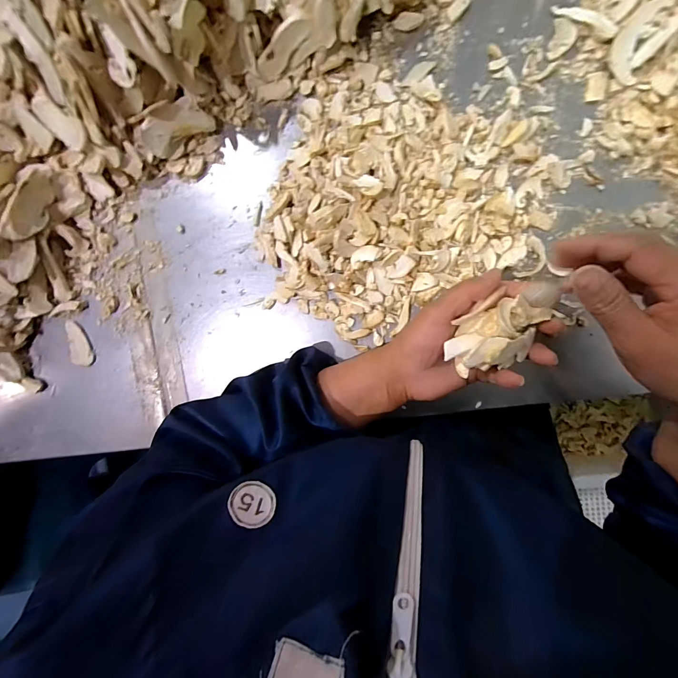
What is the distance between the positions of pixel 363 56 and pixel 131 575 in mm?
460

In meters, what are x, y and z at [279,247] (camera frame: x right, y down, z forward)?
(-0.062, -0.096, 0.357)

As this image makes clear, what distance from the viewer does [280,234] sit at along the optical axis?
0.356 m

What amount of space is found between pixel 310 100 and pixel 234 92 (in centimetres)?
8.1

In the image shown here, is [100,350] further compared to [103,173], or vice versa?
[100,350]

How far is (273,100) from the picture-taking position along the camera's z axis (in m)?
0.355

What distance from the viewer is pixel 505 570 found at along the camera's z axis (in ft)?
0.640

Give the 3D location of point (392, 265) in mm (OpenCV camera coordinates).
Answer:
(53, -74, 341)

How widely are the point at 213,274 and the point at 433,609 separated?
349mm

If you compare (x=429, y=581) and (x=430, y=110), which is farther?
(x=430, y=110)

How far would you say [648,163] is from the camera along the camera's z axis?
31.6cm

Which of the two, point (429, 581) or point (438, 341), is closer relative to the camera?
point (429, 581)

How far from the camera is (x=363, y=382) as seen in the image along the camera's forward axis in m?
0.320

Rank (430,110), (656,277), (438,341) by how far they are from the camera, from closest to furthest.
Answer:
1. (656,277)
2. (438,341)
3. (430,110)

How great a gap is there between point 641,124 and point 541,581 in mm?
391

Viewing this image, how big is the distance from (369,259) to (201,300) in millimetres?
196

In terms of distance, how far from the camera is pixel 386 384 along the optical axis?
0.316m

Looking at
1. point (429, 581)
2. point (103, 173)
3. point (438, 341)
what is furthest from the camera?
point (103, 173)

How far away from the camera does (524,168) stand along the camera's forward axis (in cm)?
33.1

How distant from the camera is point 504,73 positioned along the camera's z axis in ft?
1.080

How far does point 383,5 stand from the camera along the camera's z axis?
0.319 m

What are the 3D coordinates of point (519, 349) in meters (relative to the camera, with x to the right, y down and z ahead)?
(0.149, 0.009, 0.279)

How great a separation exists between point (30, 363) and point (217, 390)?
9.44 inches
